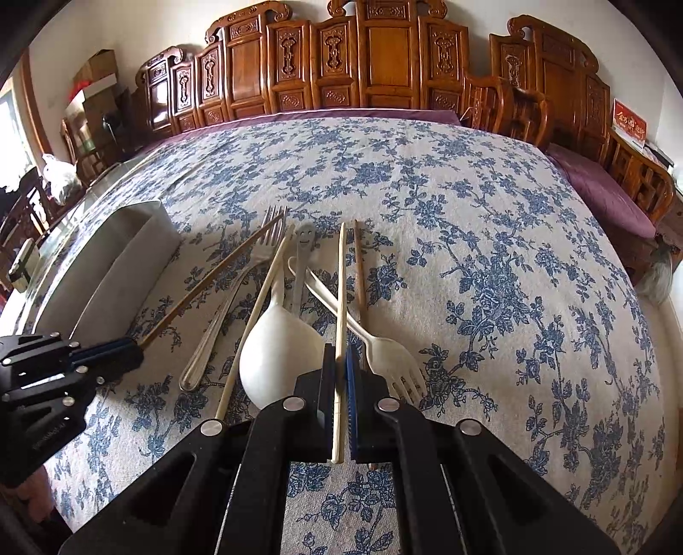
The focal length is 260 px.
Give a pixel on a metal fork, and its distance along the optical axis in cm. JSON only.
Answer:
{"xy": [230, 299], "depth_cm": 20.1}

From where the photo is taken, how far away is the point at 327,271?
0.212m

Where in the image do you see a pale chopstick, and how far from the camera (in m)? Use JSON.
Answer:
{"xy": [340, 290], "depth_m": 0.170}

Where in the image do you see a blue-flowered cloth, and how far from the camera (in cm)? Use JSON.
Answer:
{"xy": [491, 256], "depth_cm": 21.0}

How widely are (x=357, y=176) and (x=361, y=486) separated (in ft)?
1.042

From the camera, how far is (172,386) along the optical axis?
0.514 ft

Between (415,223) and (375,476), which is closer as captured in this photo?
(375,476)

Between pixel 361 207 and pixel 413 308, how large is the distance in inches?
5.18

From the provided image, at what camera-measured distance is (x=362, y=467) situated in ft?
0.397

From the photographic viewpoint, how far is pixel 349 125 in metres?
0.458

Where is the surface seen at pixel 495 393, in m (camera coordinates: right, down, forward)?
(0.100, 0.067, 0.137)

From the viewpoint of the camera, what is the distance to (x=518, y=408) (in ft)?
0.419

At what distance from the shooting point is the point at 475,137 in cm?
41.2

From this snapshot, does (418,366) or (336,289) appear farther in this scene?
(336,289)

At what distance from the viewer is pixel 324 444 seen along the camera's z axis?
0.068 m

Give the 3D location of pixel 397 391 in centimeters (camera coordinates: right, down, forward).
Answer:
(3.3, 5.9, 14.1)

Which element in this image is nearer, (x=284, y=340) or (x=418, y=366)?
(x=284, y=340)

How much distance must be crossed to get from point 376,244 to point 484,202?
0.507 ft

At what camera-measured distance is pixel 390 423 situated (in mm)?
73

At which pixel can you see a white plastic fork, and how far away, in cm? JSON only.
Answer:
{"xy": [384, 350], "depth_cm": 14.4}

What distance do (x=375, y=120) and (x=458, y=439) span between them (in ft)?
1.886

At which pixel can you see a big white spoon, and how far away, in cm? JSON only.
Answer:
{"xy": [277, 354], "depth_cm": 13.1}
